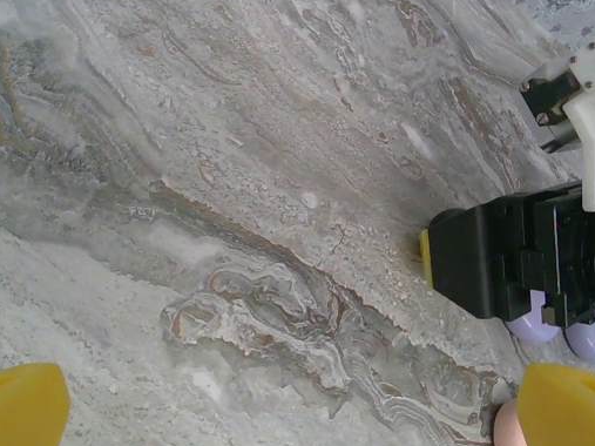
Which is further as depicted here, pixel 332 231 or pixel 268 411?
pixel 332 231

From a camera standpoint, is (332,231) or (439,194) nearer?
(332,231)

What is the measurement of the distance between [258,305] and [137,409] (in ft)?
0.236

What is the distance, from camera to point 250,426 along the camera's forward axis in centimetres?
20.7

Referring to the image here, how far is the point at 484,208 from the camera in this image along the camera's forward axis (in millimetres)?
233

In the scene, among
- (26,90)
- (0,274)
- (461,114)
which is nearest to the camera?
(0,274)

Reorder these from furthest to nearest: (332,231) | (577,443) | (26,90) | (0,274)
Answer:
(332,231), (26,90), (0,274), (577,443)

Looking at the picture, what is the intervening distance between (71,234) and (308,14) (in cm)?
21.9

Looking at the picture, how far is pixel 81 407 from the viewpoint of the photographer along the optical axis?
0.174 metres

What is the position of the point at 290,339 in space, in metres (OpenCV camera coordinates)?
(-0.004, 0.058, 0.231)

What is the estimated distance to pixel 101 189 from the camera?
0.203m

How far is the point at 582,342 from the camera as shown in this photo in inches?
13.60

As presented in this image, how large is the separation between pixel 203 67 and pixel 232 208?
0.084m

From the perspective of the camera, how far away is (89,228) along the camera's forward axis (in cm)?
19.6

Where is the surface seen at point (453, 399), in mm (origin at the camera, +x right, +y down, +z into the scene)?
(92, 105, 277)

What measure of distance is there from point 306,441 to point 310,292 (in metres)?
0.072

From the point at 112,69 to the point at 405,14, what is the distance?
0.846 feet

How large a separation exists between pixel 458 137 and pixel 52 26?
0.945ft

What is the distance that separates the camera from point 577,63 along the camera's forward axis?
0.210 meters

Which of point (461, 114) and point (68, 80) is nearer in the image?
point (68, 80)

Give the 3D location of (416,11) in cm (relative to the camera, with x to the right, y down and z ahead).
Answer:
(10.0, -18.0, 39.1)

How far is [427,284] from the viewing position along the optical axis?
29.4cm

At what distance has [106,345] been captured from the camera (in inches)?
7.30
